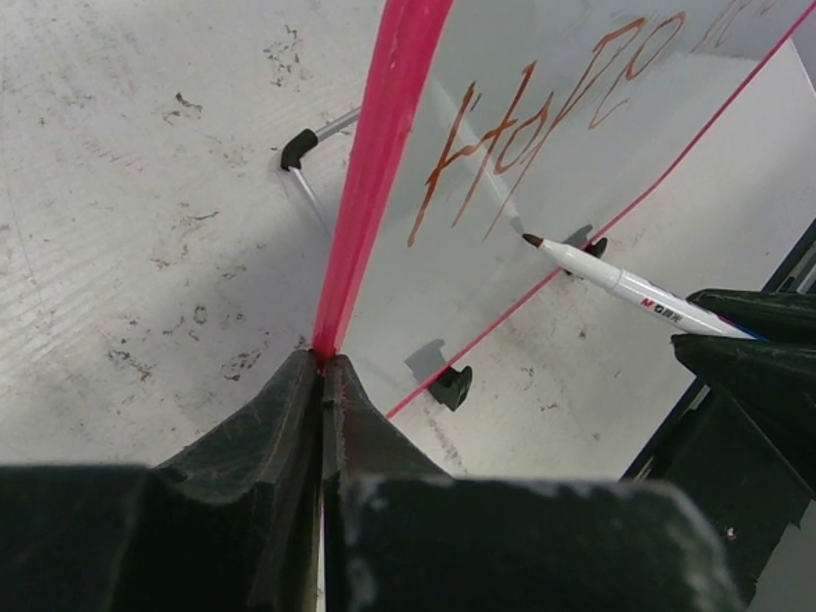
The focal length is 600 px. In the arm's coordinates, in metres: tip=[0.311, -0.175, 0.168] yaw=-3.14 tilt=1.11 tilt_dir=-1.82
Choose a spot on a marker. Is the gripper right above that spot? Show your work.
Marker: pixel (658, 302)
Going straight down, the gripper lands at: (184, 379)
Offset right in the image ~ 0.127 m
Offset up in the image ~ 0.025 m
Image right, in the arm's axes = (cos(yaw), sin(yaw)) = (cos(-3.14), sin(-3.14)) = (-1.000, -0.002)
Image up, in the arm's axes = (-sin(yaw), cos(yaw)) = (0.002, -1.000)
Move = offset right * image right + offset up * image up = 0.127 * (-1.000, -0.002) + 0.025 * (0.002, -1.000) = (-0.127, -0.025) m
New position = tip + move = (0.311, -0.175) + (-0.127, -0.025) = (0.184, -0.200) m
Length of the move = sqrt((-0.127)**2 + (-0.025)**2) = 0.129 m
Lined up (within 0.02 m)? 0.129 >= 0.02, so no
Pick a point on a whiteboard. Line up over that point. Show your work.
Whiteboard: pixel (593, 57)
Going straight down, the gripper lands at: (184, 379)
Offset right in the image ~ 0.035 m
Offset up in the image ~ 0.063 m
Image right, in the arm's axes = (cos(yaw), sin(yaw)) = (cos(-3.14), sin(-3.14)) = (-1.000, -0.002)
Image up, in the arm's axes = (-sin(yaw), cos(yaw)) = (0.002, -1.000)
Move = offset right * image right + offset up * image up = 0.035 * (-1.000, -0.002) + 0.063 * (0.002, -1.000) = (-0.035, -0.063) m
New position = tip + move = (0.311, -0.175) + (-0.035, -0.063) = (0.276, -0.238) m
Length of the move = sqrt((-0.035)**2 + (-0.063)**2) = 0.072 m
Lined up before moving (within 0.02 m)? 0.072 >= 0.02, so no
